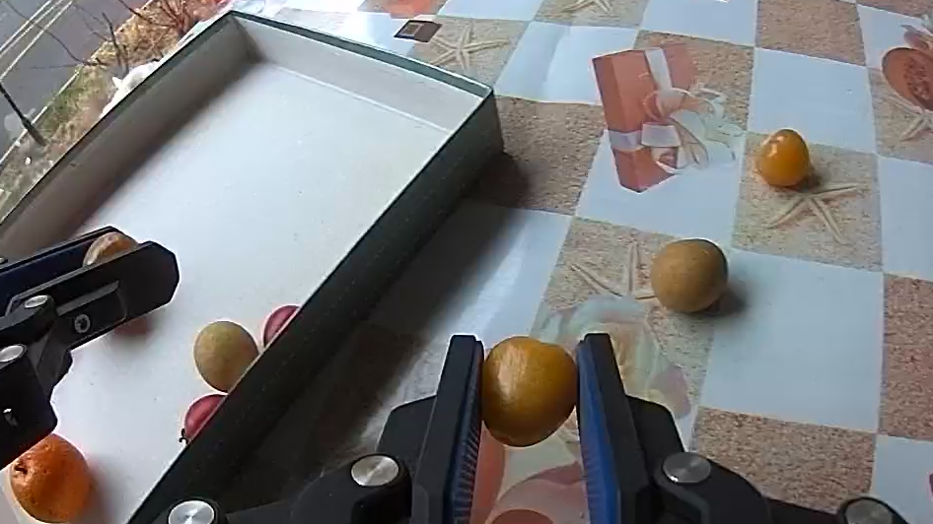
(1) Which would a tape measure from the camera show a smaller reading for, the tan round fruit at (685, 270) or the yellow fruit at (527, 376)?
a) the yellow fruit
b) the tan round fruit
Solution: a) the yellow fruit
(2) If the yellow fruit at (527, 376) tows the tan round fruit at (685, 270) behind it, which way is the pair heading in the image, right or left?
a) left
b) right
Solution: a) left
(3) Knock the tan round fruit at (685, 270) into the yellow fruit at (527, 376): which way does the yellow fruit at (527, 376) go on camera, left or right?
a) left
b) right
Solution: a) left
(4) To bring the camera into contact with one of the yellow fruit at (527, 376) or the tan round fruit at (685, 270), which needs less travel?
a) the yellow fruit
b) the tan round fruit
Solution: a) the yellow fruit
